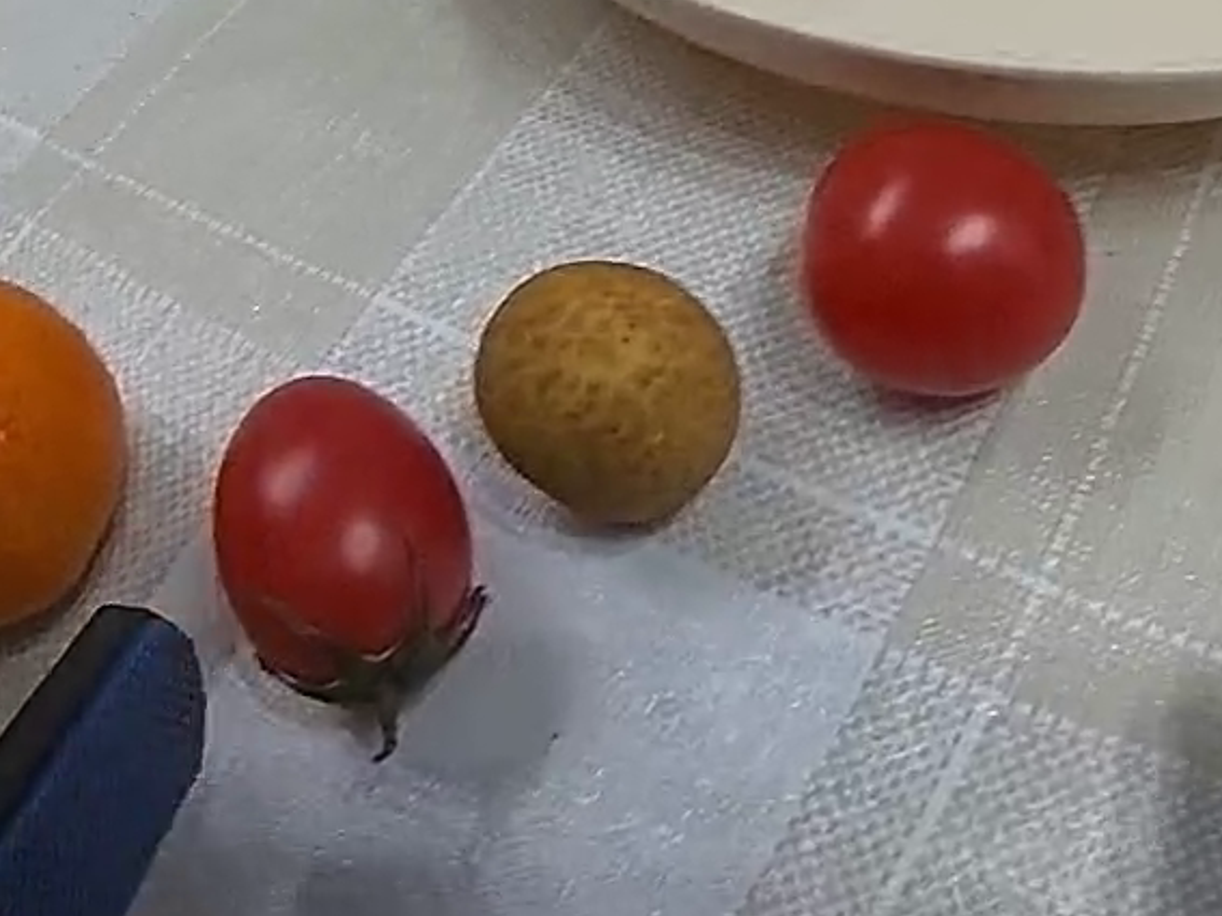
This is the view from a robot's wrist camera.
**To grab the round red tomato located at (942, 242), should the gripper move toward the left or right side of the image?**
Right.

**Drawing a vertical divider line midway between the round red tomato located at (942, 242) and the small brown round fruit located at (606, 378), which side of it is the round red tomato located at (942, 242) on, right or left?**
Right.

